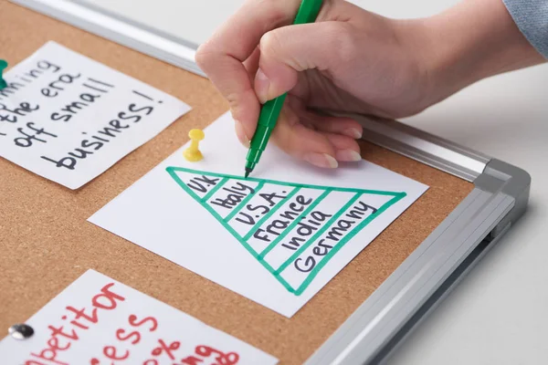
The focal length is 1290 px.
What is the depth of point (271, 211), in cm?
66.6
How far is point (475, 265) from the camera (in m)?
0.653
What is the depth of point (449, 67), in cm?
72.8
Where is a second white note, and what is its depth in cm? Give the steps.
Position in the image: (259, 218)
Edge pixels: (89, 218), (410, 204)
Apparent size = √((410 - 89)² + (218 - 204)²) = 321 px
Actual size ≈ 16.5 cm
Depth = focal length · actual size / apparent size = 1290 · 16.5 / 321 = 66.3 cm
